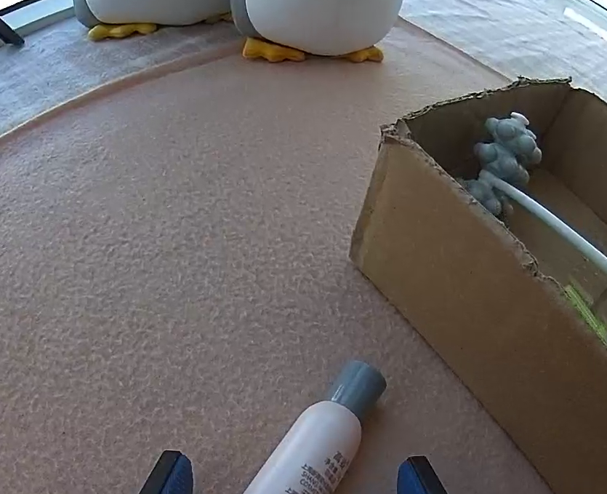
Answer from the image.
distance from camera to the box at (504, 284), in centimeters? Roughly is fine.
12
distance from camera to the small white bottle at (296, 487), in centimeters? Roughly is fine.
11
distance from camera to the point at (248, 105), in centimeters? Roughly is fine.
25
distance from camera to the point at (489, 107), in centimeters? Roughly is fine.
17
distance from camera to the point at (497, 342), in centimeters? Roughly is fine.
13
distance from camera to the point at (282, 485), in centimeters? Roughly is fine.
11
